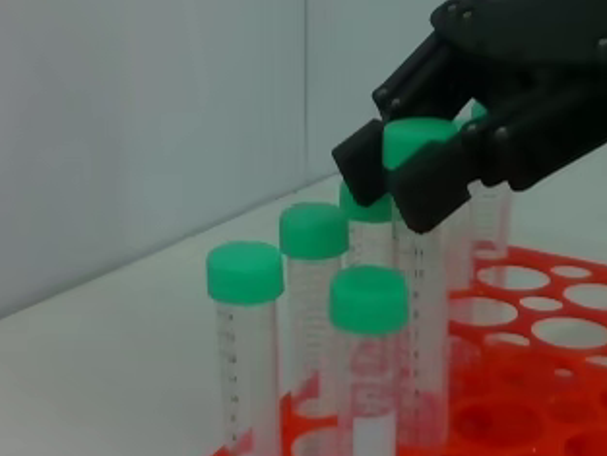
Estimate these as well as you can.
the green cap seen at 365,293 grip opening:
0.021 m
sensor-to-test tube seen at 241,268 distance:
0.323 m
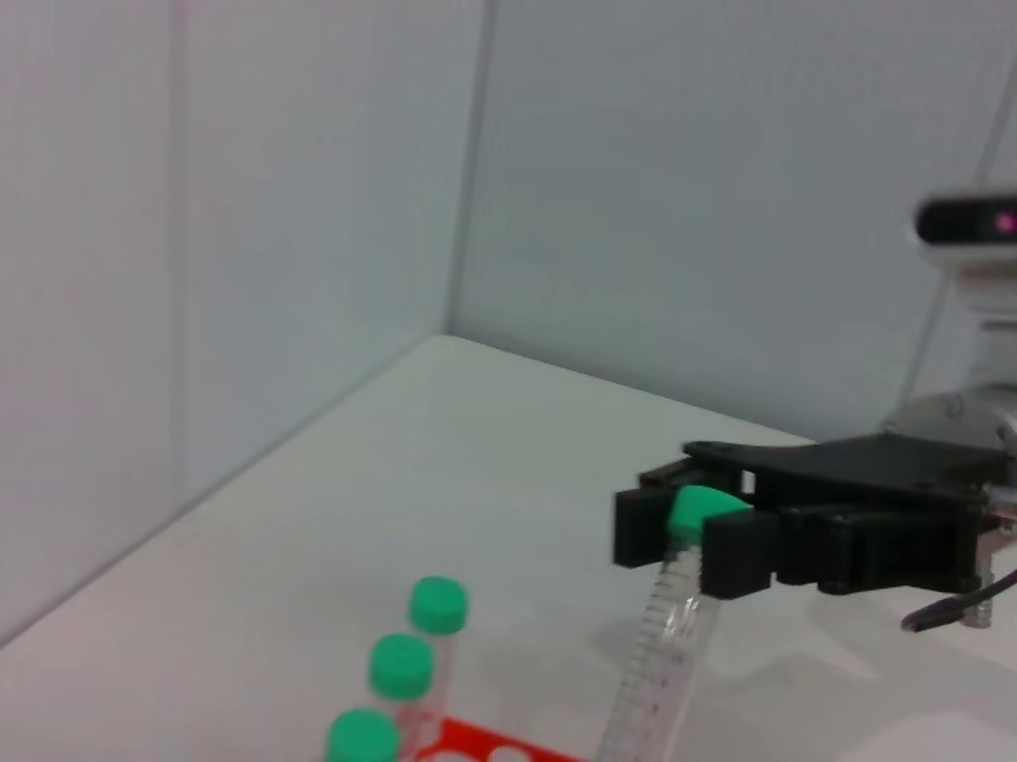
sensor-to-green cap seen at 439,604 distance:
0.336 m
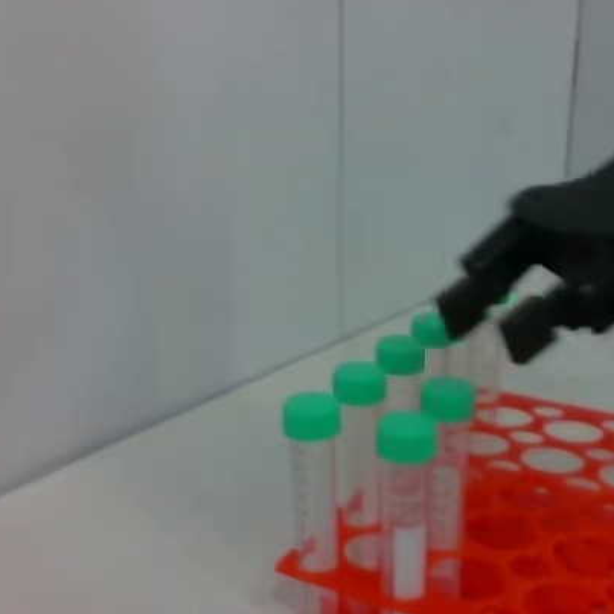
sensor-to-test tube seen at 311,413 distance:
0.336 m
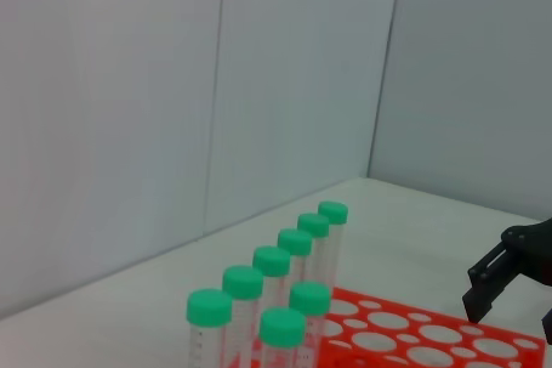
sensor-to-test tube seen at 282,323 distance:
0.340 m
